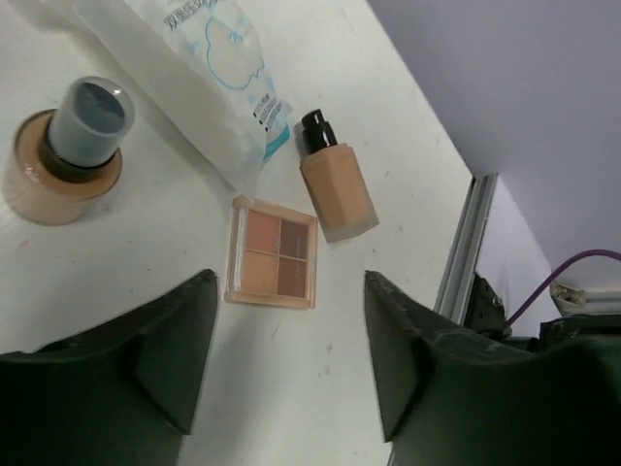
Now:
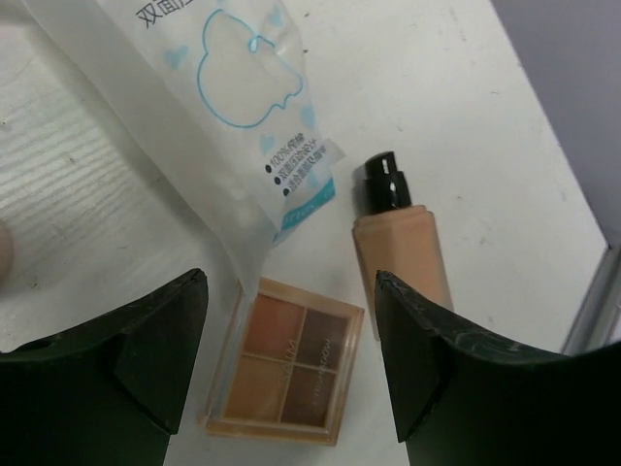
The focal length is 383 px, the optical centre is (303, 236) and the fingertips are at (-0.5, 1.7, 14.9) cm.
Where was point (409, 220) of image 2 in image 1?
[338, 153]
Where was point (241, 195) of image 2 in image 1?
[241, 132]
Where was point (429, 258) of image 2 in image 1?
[354, 177]
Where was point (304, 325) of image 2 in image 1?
[281, 230]
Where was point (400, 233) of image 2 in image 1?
[333, 161]
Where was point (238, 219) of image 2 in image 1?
[240, 148]
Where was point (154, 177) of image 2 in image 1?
[168, 134]
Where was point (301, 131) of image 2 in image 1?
[267, 92]
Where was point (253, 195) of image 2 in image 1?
[248, 131]
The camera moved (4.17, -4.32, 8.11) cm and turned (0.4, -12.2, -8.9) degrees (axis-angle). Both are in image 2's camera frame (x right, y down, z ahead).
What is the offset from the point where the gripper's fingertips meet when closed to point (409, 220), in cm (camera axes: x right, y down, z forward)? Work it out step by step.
Same point in image 1: (338, 153)
Lens distortion: small
Corrected for the turn = (338, 153) rotated by (-0.4, 12.2, 8.9) degrees = (436, 165)
Shift in y = 165 - 220 = -55 px
Pixels from centre = 165 - 236 = -71 px
Depth = (focal length * move down - pixels from centre * move ahead) / shift = (383 * (-4.32) - (-71) * 8.11) / (-55) = (-1654.56 - (-575.81)) / (-55) = -1078.75 / (-55) = 19.6 cm
Right of the camera = (x - centre x) * depth / focal length = (409 - 303) * 19.6 / 383 = 5.4 cm
Down from the camera = (y - centre y) * depth / focal length = (220 - 236) * 19.6 / 383 = -0.8 cm
Offset = (right, down, depth) - fingertips = (5.4, -0.8, 19.6) - (-0.5, 1.7, 14.9) = (5.9, -2.5, 4.7) cm
If I closed now, would that point be between the fingertips? no
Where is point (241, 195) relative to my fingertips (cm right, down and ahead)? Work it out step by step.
Same point in image 1: (241, 132)
Lens distortion: small
Corrected for the turn = (241, 132) rotated by (-0.4, 12.2, 8.9) degrees = (339, 134)
Shift in x = 339 - 241 = 98 px
Pixels from centre = 339 - 303 = 36 px
Depth = (focal length * move right - pixels from centre * move ahead) / shift = (383 * 4.17 - 36 * 8.11) / 98 = (1597.11 - 291.96) / 98 = 1305.15 / 98 = 13.3 cm
Right of the camera = (x - centre x) * depth / focal length = (241 - 303) * 13.3 / 383 = -2.2 cm
Down from the camera = (y - centre y) * depth / focal length = (195 - 236) * 13.3 / 383 = -1.4 cm
Offset = (right, down, depth) - fingertips = (-2.2, -1.4, 13.3) - (-0.5, 1.7, 14.9) = (-1.7, -3.1, -1.6) cm
If I closed now, would that point be between the fingertips? no
